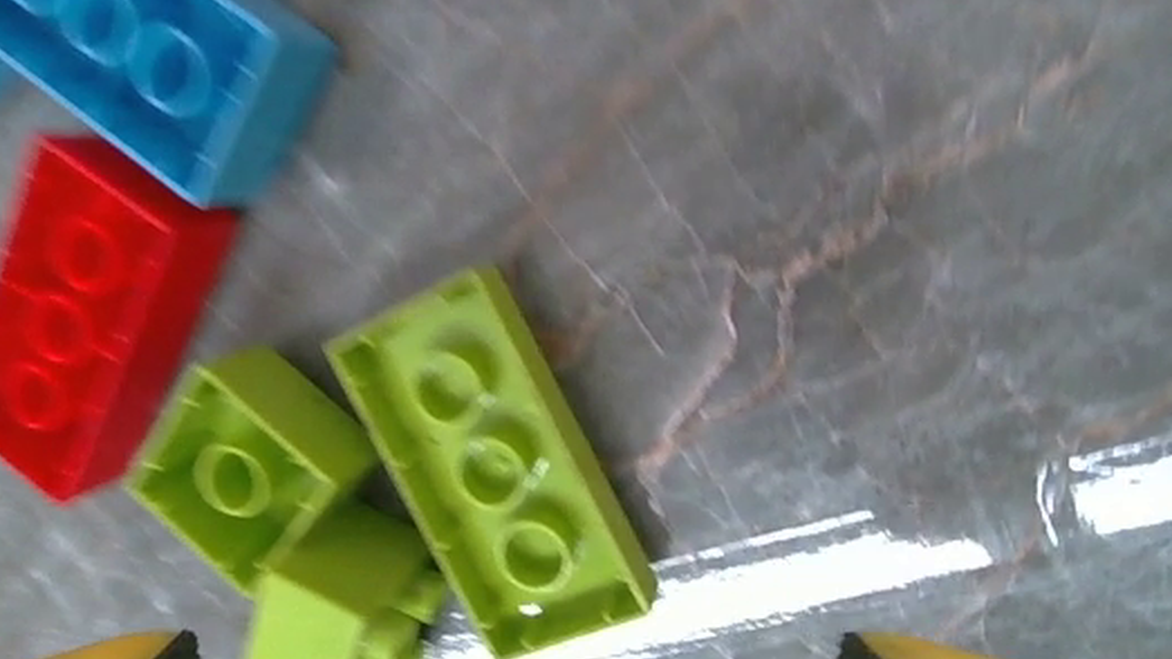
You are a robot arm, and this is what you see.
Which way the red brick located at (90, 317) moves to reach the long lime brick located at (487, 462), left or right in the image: right.
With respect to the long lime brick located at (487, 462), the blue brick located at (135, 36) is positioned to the left in the frame.
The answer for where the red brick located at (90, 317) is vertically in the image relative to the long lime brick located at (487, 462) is up.
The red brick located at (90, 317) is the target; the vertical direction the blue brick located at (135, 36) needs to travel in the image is down.
